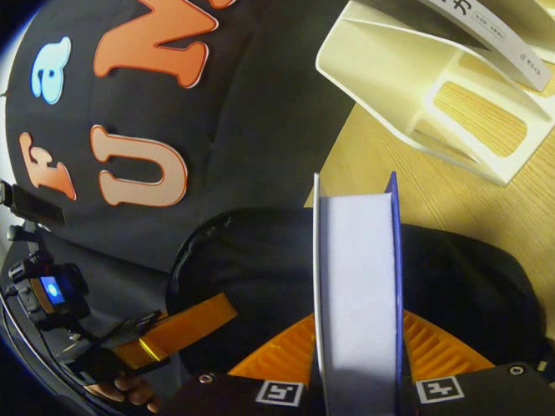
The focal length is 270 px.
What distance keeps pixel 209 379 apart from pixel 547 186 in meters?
0.272

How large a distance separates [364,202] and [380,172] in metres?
0.370

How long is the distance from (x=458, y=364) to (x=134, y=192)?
3.130ft

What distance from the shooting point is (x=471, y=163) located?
209 millimetres

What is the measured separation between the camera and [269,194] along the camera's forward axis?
89.2 centimetres

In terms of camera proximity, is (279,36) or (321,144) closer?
(279,36)

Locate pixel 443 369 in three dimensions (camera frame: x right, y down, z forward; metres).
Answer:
(0.054, 0.069, 0.066)

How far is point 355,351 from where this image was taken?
96 millimetres

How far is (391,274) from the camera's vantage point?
10.3 cm

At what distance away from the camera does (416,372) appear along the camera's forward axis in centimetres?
7.0

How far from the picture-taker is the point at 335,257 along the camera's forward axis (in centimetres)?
11.4

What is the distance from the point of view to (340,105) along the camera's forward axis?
25.06 inches

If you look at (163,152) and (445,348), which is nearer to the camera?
(445,348)

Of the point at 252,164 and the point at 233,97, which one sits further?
the point at 252,164

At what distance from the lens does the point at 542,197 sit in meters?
0.142

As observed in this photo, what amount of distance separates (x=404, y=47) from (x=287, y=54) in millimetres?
319

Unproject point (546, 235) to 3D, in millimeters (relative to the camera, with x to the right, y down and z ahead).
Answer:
(214, 29, 135)
